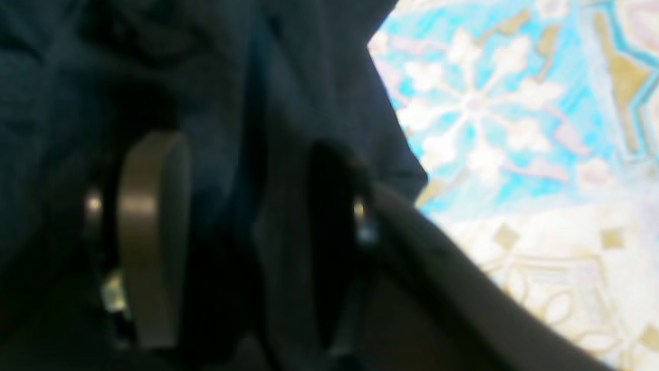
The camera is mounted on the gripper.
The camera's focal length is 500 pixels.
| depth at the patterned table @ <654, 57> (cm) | 20.4 |
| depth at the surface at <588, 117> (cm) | 19.8 |
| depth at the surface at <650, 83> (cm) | 20.1 |
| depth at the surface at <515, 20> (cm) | 20.8 |
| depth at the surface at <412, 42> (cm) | 20.4 |
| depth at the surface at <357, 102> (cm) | 18.7 |
